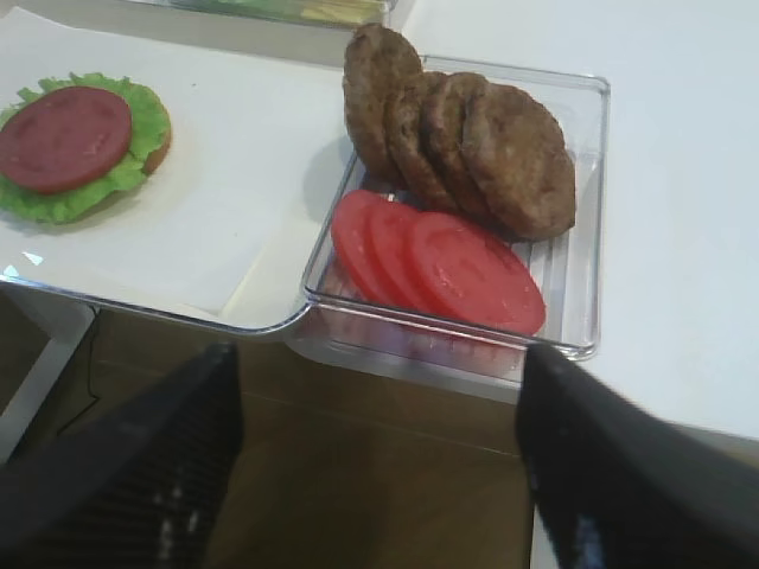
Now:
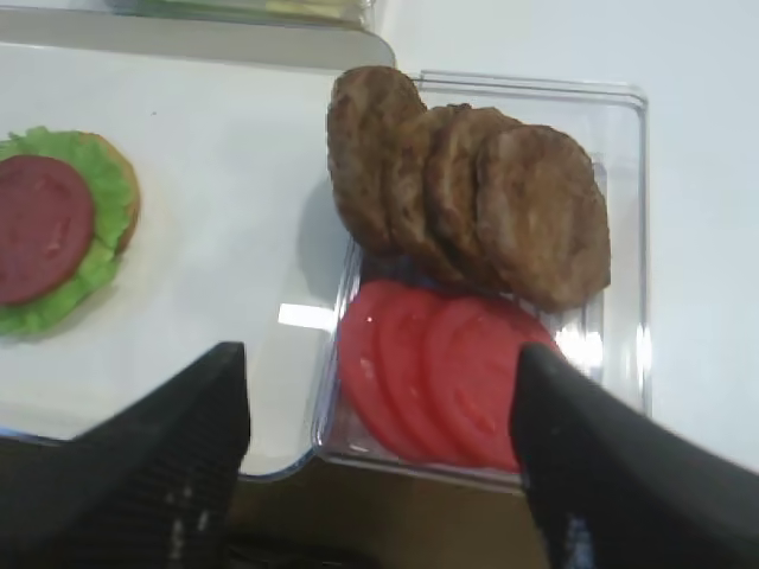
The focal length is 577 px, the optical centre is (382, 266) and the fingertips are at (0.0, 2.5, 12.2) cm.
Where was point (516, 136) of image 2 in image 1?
[500, 89]
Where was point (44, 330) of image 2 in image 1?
[67, 222]
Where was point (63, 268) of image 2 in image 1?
[97, 165]
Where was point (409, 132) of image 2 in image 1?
[412, 78]
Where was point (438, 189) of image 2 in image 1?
[432, 114]
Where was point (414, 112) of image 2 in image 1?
[417, 71]
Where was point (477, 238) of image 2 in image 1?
[461, 156]
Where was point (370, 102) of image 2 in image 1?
[383, 48]
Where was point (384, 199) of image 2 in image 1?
[386, 122]
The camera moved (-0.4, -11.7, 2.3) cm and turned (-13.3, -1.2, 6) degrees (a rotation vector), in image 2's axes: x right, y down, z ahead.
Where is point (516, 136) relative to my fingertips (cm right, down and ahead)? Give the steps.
Match in image 1: (500, 89)
Lens distortion: small
With the camera's turn undone = (500, 89) rotated by (13.3, 1.2, -6) degrees = (498, -87)
Disparity in y = -87 - 136 = -223 px
Pixels from centre = -87 - 266 = -353 px
Depth = (focal length * move down - pixels from centre * move ahead) / disparity = (577 * (-11.7) - (-353) * 2.3) / (-223) = (-6750.9 - (-811.9)) / (-223) = -5939 / (-223) = 26.6 cm
Right of the camera = (x - centre x) * depth / focal length = (516 - 382) * 26.6 / 577 = 6.2 cm
Down from the camera = (y - centre y) * depth / focal length = (136 - 266) * 26.6 / 577 = -6.0 cm
From the fingertips = (right, down, depth) - fingertips = (6.2, -6.0, 26.6) - (0.0, 2.5, 12.2) = (6.2, -8.5, 14.4) cm
Between the fingers? no
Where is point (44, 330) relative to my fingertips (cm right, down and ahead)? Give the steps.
Match in image 1: (67, 222)
Lens distortion: small
With the camera's turn undone = (67, 222) rotated by (13.3, 1.2, -6) degrees = (61, 118)
Disparity in y = 118 - 330 = -212 px
Pixels from centre = 118 - 266 = -148 px
Depth = (focal length * move down - pixels from centre * move ahead) / disparity = (577 * (-11.7) - (-148) * 2.3) / (-212) = (-6750.9 - (-340.4)) / (-212) = -6410.5 / (-212) = 30.2 cm
Right of the camera: about -17.5 cm
Down from the camera: about 3.3 cm
From the fingertips = (right, down, depth) - fingertips = (-17.5, 3.3, 30.2) - (0.0, 2.5, 12.2) = (-17.5, 0.8, 18.0) cm
Between the fingers? no
